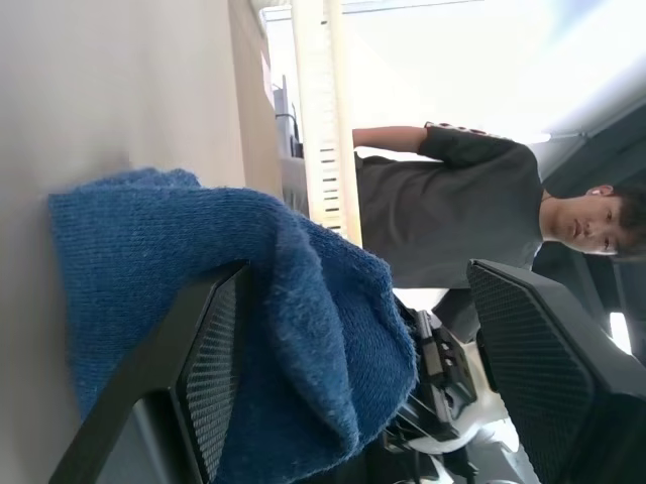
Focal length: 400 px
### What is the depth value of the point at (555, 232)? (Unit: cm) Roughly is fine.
98

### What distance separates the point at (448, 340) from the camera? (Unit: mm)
229

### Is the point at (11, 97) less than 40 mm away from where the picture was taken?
No

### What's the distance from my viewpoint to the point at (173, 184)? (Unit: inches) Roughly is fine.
5

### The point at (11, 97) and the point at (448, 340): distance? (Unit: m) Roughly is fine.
0.22

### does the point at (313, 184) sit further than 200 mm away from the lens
Yes

